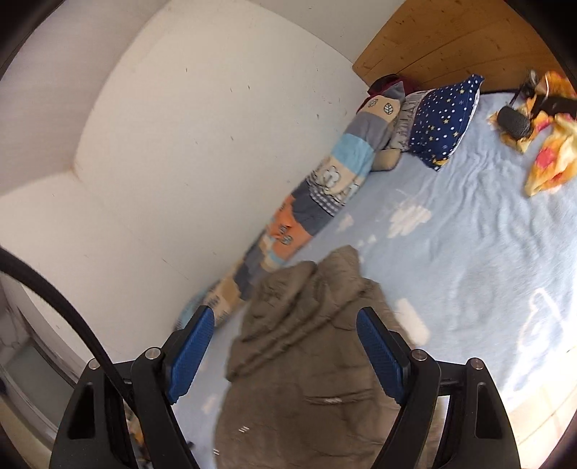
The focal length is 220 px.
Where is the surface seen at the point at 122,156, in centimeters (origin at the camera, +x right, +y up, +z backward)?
(-121.6, 68.4, -122.3)

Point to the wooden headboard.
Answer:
[451, 40]

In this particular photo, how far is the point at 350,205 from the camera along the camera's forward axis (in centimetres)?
82.1

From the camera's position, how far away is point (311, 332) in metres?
0.43

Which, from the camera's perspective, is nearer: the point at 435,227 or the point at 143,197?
the point at 435,227

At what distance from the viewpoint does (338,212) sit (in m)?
0.87

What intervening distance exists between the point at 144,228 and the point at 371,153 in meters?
1.62

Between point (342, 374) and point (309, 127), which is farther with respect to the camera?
point (309, 127)

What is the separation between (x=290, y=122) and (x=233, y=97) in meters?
0.39

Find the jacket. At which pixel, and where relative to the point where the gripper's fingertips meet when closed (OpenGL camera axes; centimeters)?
(307, 379), offset (3.8, -19.4, -20.6)

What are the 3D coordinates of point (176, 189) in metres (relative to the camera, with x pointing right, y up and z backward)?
(-0.741, 0.392, -1.349)

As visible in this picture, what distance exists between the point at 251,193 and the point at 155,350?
1343 millimetres

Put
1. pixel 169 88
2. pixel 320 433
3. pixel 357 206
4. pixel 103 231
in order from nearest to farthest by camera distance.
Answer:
pixel 320 433 → pixel 357 206 → pixel 169 88 → pixel 103 231

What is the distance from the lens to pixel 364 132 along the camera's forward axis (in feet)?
2.29

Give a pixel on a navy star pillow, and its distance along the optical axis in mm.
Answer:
(444, 119), 406 mm

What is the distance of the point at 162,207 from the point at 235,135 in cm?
74.0

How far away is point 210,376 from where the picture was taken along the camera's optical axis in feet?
2.58

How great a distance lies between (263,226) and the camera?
1436mm

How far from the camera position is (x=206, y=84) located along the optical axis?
1047 millimetres

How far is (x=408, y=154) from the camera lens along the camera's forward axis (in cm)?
65.0
